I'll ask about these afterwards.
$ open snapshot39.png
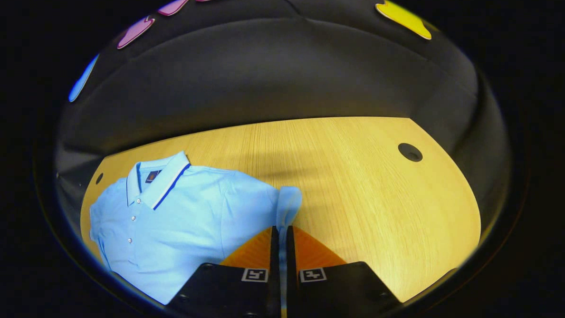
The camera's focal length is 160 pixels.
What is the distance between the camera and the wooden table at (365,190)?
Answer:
6.7 inches.
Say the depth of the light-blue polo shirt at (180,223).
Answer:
5.8 inches.
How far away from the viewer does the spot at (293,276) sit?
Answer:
2.6 inches.
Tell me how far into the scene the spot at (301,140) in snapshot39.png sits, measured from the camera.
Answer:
10.0 inches.
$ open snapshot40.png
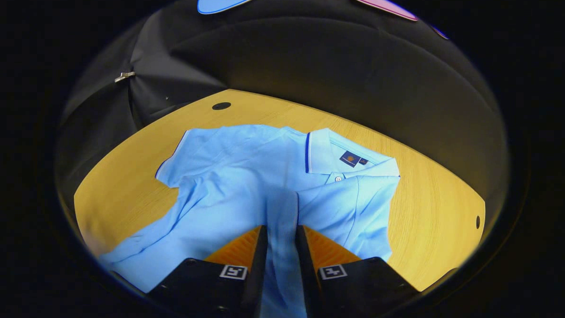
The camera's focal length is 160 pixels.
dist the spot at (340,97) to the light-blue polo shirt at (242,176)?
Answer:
10.7 inches.
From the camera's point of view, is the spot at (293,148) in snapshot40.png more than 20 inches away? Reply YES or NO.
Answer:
NO.
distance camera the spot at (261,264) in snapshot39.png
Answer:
3.1 inches.
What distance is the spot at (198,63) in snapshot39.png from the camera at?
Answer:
6.6 inches.
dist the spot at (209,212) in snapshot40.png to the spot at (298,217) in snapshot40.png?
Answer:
3.9 inches.
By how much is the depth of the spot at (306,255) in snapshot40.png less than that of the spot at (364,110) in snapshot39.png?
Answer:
8.2 inches.
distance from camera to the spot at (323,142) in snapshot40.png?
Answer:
9.5 inches.
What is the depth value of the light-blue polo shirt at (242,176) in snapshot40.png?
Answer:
7.5 inches.
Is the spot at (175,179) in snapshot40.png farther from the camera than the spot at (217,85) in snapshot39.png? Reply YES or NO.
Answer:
NO.
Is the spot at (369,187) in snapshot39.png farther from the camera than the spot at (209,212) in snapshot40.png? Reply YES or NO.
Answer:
YES.
